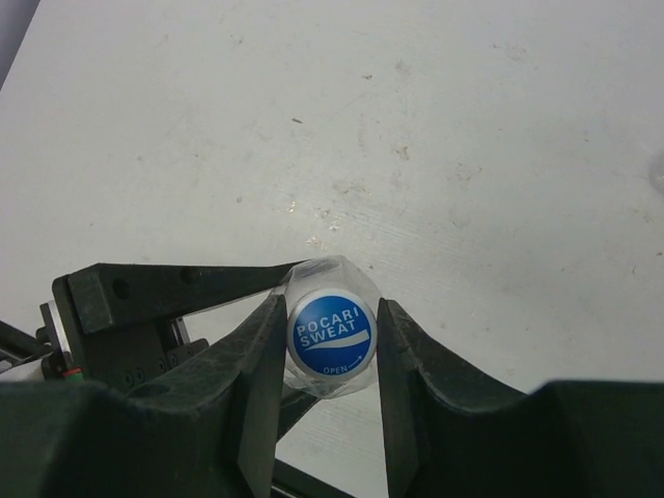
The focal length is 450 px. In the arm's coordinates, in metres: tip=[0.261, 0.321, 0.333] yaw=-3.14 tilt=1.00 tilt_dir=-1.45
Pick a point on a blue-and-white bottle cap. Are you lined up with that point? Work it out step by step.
Blue-and-white bottle cap: at (331, 322)
Spot straight below the gripper: (330, 303)
Gap right in the picture ≈ 0.002 m
Gap up in the picture ≈ -0.006 m
Picture right, in the arm's axes = (cos(yaw), sin(yaw)) = (cos(-3.14), sin(-3.14)) = (-1.000, -0.002)
Picture up, in the arm's axes = (-sin(yaw), cos(yaw)) = (0.002, -1.000)
Move = gap right · picture right + gap up · picture up = 0.002 · (-1.000, -0.002) + (-0.006) · (0.002, -1.000) = (-0.002, 0.006) m
Target = tip + move = (0.261, 0.321) + (-0.002, 0.006) = (0.259, 0.327) m
Length of the move = √((-0.002)² + 0.006²) = 0.006 m
Lined up (within 0.02 m)? 0.006 < 0.02, so yes
